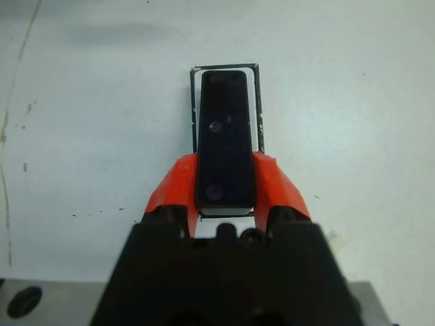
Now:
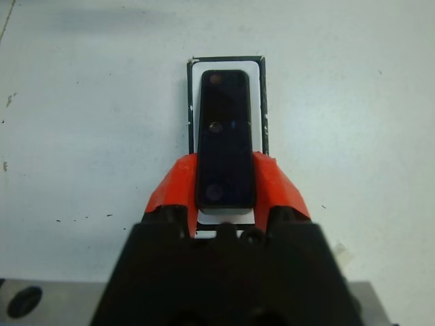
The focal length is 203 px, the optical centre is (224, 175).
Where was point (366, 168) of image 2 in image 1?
[355, 161]
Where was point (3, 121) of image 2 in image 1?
[23, 127]
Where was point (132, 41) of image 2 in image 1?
[140, 53]
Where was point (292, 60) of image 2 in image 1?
[284, 65]
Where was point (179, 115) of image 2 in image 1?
[183, 118]
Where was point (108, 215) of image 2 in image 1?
[120, 209]
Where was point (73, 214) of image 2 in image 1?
[88, 209]
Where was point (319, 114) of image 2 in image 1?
[309, 113]
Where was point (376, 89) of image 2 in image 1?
[362, 89]
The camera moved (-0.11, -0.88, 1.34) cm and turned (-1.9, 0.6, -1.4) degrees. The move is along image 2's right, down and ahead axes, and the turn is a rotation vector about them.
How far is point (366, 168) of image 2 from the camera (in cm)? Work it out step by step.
Match in image 1: (355, 161)
Lens distortion: small
Without the rotation = (355, 161) rotated by (1.9, -0.6, 1.4) degrees = (353, 158)
Disparity in x = 353 − 366 = -13 px
Pixels from centre = 353 − 224 = 129 px
Depth = (focal length × move right − pixels from centre × move ahead) ÷ disparity = (203 × (-0.11) − 129 × 1.34) ÷ (-13) = (-22.33 − 172.86) ÷ (-13) = -195.19 ÷ (-13) = 15.0 cm
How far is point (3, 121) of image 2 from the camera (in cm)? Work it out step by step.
Match in image 1: (23, 127)
Lens distortion: too large to triangulate
Depth by eye ≈ 14.3 cm
